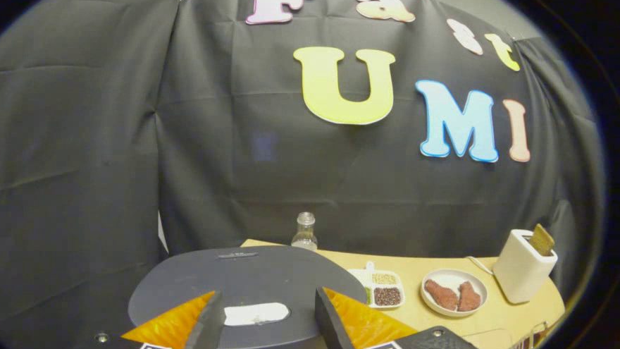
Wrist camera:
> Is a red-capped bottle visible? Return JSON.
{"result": false}
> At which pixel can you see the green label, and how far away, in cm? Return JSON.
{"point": null, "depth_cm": null}
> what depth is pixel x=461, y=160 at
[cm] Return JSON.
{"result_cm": 70.1}
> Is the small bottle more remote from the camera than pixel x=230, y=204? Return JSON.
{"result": false}
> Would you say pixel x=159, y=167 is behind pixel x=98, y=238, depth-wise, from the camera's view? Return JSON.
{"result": true}
